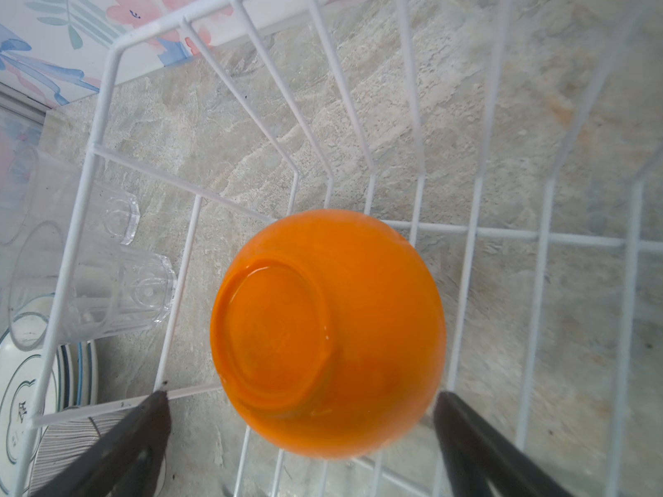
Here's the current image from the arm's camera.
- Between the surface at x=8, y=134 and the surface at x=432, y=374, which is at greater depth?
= surface at x=8, y=134
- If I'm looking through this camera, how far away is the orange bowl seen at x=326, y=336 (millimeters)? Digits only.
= 95
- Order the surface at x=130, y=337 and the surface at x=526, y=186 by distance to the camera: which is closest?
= surface at x=526, y=186
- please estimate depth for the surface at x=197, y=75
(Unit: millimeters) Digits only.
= 279
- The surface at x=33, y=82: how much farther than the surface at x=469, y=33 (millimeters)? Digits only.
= 222
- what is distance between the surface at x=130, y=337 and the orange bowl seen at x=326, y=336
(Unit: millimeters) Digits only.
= 260
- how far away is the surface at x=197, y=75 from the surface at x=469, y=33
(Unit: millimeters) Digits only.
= 250
